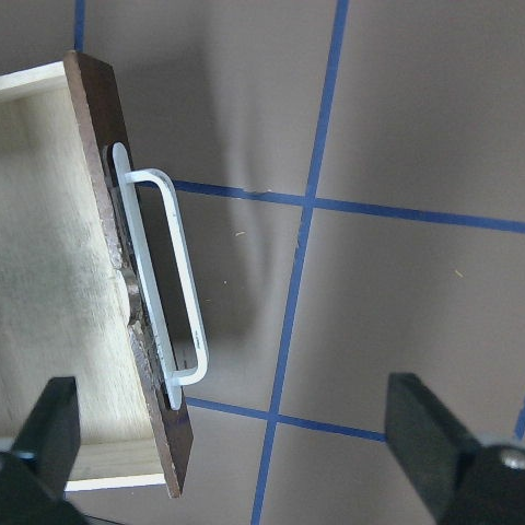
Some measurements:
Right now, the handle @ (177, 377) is 9 inches from the gripper tips.
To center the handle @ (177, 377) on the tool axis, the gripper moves 1 inch to the left and 4 inches down.
